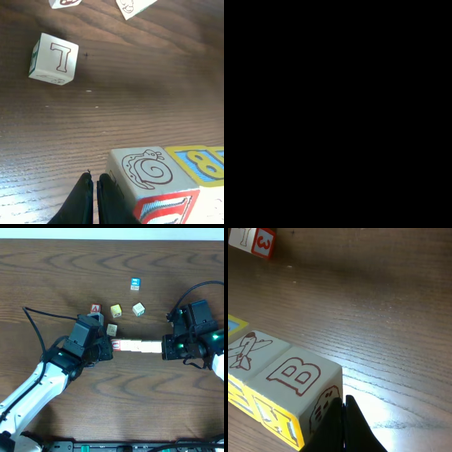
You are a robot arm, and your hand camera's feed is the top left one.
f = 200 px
**how far is it point (166,102) to the snail block at (147,171)
1. 0.9 inches 2. 7.1 inches 3. 3.5 inches 4. 1.8 inches**
2

**Let me check the distance from point (98,39) to point (201,178).
1. 16.0 inches 2. 10.1 inches 3. 6.4 inches**
3

**What's the depth of the snail block at (147,171) in this frame?
1. 7.0 inches 2. 0.7 inches 3. 3.3 inches 4. 1.6 inches**
3

**Estimate depth: point (212,122).
1. 18.8 inches 2. 7.7 inches 3. 12.0 inches**
3

**How far into the scene is point (20,120), counting from the camera?
1. 6.3 inches 2. 2.6 inches 3. 1.7 inches 4. 4.1 inches**
1

**Judging from the image, how far is point (94,38) from point (20,120)?
1. 7.1 inches 2. 4.2 inches**
2

**How far apart, point to point, are point (73,109) and point (212,122)?
1. 12.6 inches 2. 5.9 inches 3. 18.5 inches 4. 8.6 inches**
4

**Is point (98,39) less than 5 inches away from where the picture was taken?
1. No 2. Yes**
1

